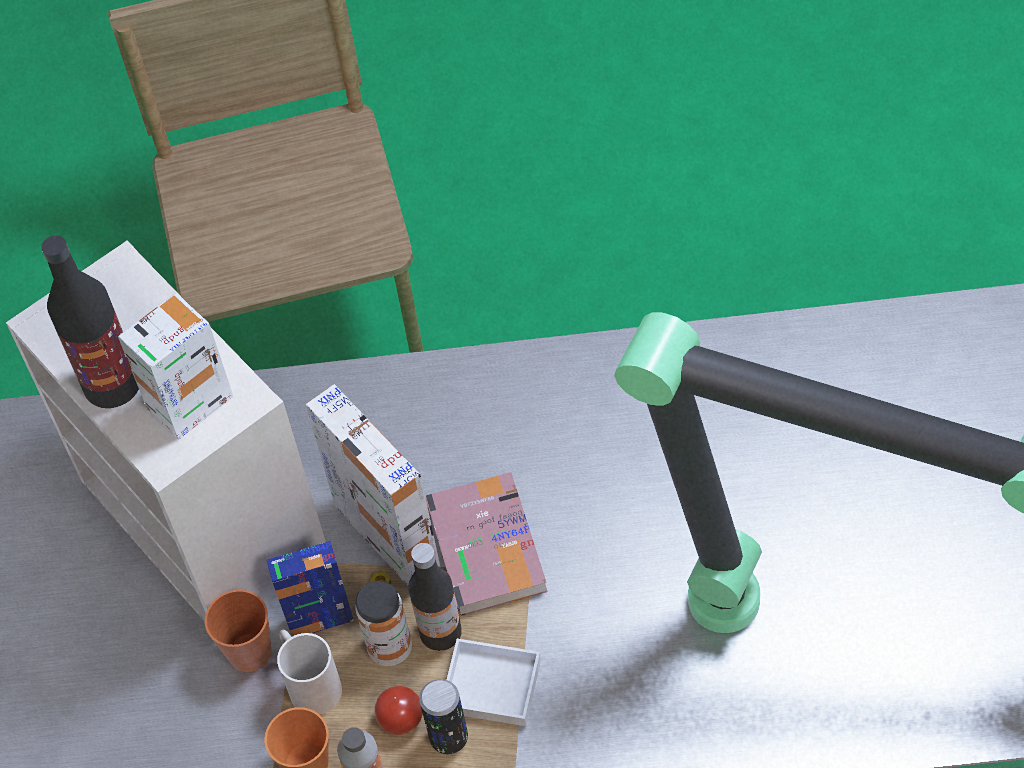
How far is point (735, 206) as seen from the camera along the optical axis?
459.0cm

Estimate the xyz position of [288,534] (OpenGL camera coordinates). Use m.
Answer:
(-0.310, -0.209, -3.009)

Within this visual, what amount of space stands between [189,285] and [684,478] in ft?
5.033

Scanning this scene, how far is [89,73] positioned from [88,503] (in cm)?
196.6

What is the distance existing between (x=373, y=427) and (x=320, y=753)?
43.8 cm

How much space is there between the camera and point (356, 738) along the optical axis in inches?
112.11

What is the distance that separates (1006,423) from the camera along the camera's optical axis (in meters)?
3.168

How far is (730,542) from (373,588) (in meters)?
0.485

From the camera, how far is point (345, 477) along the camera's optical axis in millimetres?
3007

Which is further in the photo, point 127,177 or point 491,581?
point 127,177

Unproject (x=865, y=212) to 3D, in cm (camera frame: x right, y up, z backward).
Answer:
(74.3, 36.1, -455.6)

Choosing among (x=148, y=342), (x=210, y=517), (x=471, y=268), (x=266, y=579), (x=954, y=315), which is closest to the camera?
(x=148, y=342)

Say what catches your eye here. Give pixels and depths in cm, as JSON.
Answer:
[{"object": "tray", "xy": [494, 680], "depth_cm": 300.0}, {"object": "cup", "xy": [240, 629], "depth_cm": 305.6}]

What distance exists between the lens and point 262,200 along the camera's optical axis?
4.106 metres

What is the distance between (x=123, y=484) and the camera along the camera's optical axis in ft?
10.002

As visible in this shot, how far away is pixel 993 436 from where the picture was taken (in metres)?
2.638

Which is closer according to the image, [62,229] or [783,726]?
[783,726]

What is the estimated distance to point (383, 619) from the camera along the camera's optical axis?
291.0 cm
